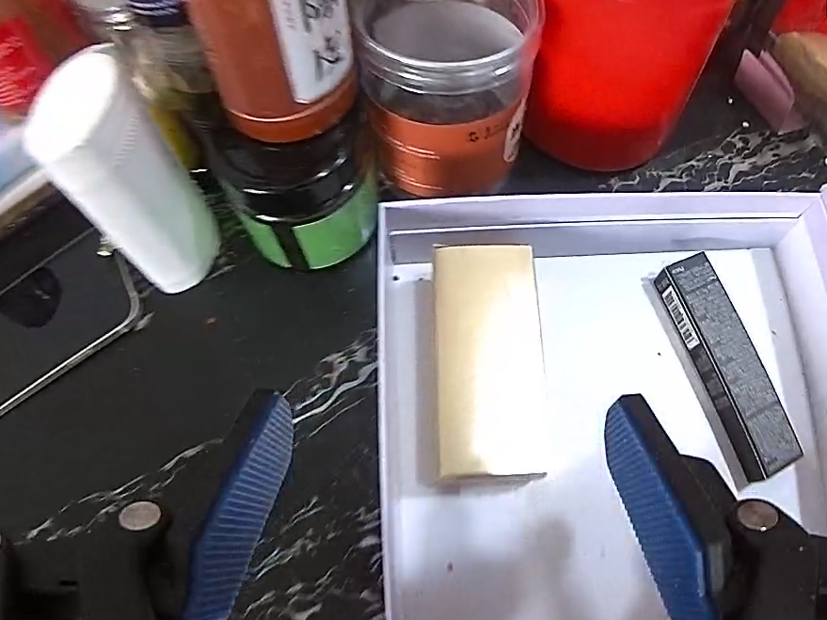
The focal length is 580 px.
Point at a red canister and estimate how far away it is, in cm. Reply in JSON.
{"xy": [634, 7], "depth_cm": 21.2}
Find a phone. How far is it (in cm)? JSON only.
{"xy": [41, 318], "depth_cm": 27.1}
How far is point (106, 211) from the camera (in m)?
0.21
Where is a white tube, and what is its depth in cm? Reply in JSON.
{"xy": [126, 167], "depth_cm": 20.2}
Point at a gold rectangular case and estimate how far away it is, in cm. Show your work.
Pixel: (488, 365)
Opposite edges: (434, 365), (544, 364)
Span in the image = √((544 - 434)² + (365 - 364)²) = 110 px
Actual span ≈ 4.4 cm
Distance = focal length · actual span / span in the image = 580 · 4.4 / 110 = 23.2 cm
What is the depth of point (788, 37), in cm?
29.6
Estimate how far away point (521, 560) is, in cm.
22.5
